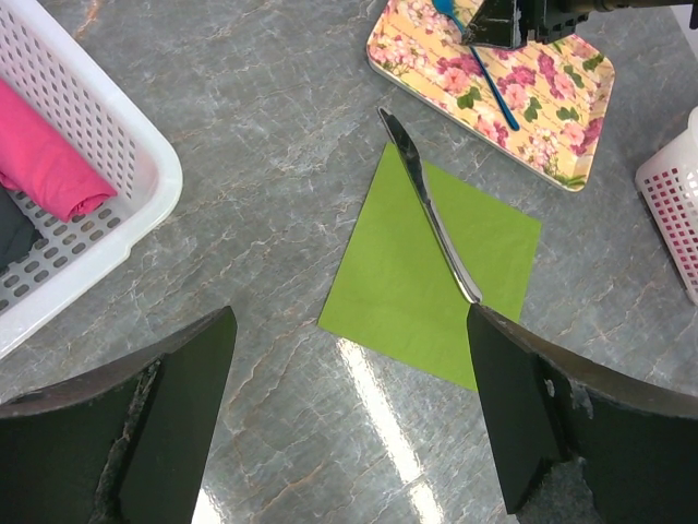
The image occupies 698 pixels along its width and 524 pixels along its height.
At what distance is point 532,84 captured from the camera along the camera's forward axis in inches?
20.20

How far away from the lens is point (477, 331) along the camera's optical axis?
140mm

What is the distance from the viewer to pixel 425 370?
15.93 inches

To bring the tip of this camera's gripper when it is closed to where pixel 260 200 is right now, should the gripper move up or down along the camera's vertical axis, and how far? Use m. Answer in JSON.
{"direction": "up", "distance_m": 0.076}

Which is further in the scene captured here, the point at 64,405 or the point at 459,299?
the point at 459,299

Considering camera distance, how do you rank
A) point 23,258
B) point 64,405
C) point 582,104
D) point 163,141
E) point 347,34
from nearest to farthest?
point 64,405, point 163,141, point 23,258, point 347,34, point 582,104

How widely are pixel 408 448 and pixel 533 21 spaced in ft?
1.297

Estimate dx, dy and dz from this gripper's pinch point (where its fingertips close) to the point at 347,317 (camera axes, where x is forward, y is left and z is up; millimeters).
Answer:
(241, 5, -30)

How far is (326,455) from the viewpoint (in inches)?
14.26

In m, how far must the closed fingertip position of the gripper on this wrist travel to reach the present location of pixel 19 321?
0.192

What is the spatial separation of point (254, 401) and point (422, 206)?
0.244 m

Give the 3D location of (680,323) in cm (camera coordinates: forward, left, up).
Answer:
(52.2, -40.2, -7.4)

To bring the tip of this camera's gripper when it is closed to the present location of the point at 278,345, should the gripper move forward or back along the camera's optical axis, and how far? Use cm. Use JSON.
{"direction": "forward", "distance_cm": 21.8}

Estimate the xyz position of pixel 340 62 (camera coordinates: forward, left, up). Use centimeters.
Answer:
(44.0, 1.5, 20.7)

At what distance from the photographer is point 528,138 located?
1.627 feet

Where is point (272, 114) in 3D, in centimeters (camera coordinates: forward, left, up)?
(40.6, 7.9, 14.2)

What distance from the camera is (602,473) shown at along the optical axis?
0.069 meters

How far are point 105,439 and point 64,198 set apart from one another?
0.298 meters

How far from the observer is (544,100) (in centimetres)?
51.5

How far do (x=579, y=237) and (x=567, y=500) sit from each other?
47.8 centimetres

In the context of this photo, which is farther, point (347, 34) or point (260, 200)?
point (347, 34)

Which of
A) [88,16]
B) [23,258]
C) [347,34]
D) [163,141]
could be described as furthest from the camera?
[347,34]

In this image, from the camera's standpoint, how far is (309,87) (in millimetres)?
424

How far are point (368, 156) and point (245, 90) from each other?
132mm

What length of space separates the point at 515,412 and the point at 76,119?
0.337 metres

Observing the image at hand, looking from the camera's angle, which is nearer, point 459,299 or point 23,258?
point 23,258

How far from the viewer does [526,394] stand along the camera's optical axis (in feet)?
0.326
